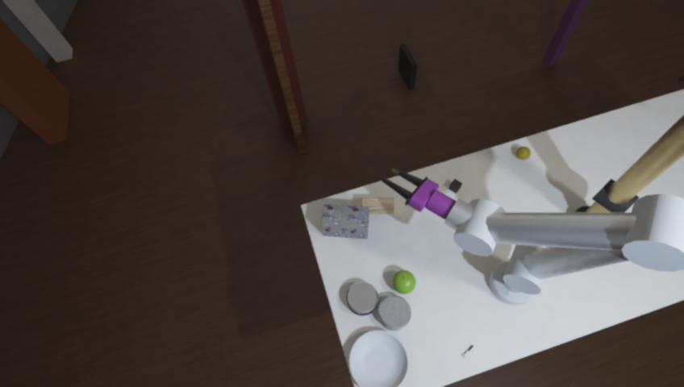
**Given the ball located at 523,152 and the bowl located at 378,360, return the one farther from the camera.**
The ball is deeper.

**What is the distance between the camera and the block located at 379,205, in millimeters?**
1165 mm.

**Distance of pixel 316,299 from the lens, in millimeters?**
Looks like 2032 mm.

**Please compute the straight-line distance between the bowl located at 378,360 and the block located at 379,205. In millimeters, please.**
roughly 424 mm

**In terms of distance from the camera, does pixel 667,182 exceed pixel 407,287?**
Yes.

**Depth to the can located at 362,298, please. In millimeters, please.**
About 1036 mm.

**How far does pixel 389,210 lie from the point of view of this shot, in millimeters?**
Maybe 1173 mm.

